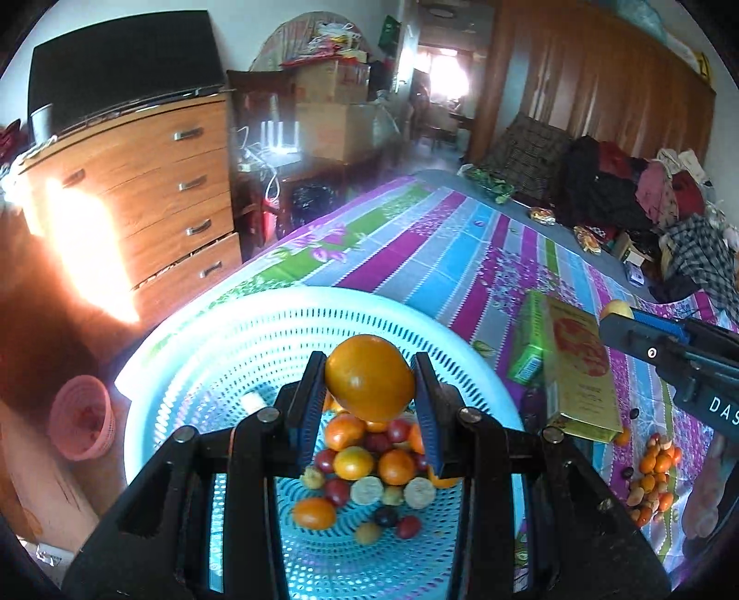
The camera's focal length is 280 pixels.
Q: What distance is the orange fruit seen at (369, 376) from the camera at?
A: 9.8 centimeters
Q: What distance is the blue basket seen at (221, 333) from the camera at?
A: 25.3 centimeters
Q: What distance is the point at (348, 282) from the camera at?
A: 50.0 centimeters
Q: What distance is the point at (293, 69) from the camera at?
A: 117.0 centimeters
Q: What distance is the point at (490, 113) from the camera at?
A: 156.3 centimeters
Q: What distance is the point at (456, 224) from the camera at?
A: 76.4 centimeters
